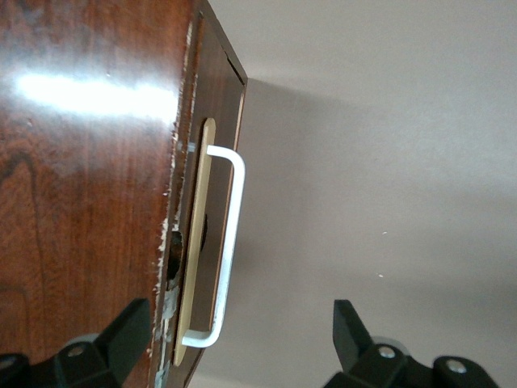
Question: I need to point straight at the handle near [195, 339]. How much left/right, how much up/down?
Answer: 0.044 meters left, 0.061 meters down

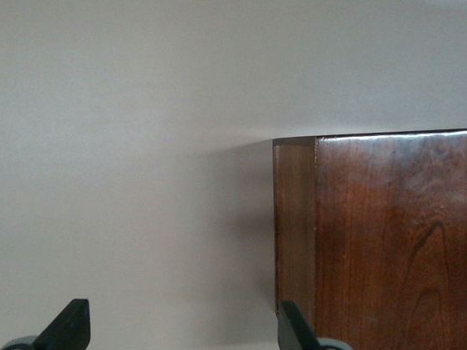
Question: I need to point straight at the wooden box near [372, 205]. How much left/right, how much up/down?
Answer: 0.218 meters right, 0.030 meters up

